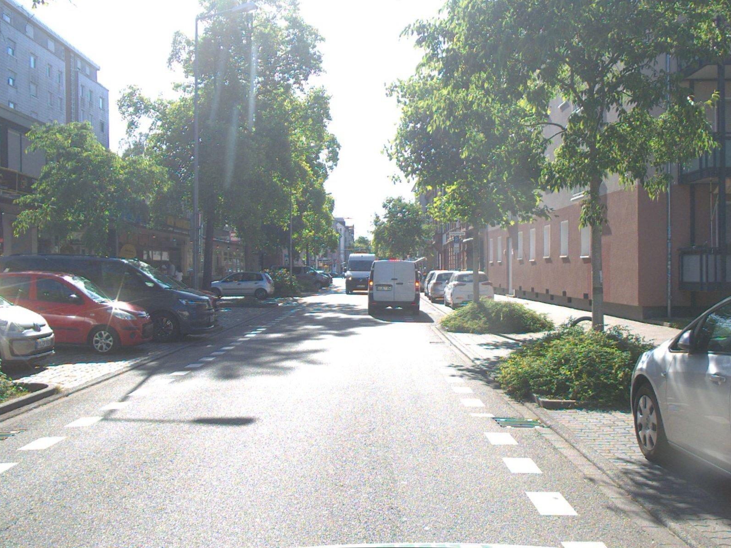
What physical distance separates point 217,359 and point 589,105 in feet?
27.0

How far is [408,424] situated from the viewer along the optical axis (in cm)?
756

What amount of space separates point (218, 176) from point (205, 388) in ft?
69.7

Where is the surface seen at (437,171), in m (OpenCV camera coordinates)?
(1.76, -2.40, 18.10)

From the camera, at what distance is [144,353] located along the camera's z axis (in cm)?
1510

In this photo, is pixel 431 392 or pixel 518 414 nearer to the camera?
pixel 518 414

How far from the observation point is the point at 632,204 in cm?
2105

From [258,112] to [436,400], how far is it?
1339 inches

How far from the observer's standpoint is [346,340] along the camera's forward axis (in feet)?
55.8

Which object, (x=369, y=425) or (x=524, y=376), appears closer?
(x=369, y=425)

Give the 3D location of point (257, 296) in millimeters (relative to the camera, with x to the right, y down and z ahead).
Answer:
(-5822, 1152, 40258)

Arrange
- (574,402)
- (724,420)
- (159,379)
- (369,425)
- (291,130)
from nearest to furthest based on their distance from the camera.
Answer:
(724,420), (369,425), (574,402), (159,379), (291,130)

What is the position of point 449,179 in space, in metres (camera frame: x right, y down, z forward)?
(2.03, -2.17, 17.77)

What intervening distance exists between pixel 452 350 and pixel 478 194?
4.19 metres

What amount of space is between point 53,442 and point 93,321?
26.4ft

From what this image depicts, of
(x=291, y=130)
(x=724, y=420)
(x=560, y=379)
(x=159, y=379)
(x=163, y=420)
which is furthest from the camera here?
(x=291, y=130)

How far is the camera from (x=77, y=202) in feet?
67.7

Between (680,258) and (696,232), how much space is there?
0.85 metres

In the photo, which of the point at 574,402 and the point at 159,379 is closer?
the point at 574,402

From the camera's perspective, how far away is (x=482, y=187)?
18019mm

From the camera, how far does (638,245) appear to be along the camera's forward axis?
2065 centimetres

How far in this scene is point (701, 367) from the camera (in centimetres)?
525

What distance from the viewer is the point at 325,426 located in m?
7.41
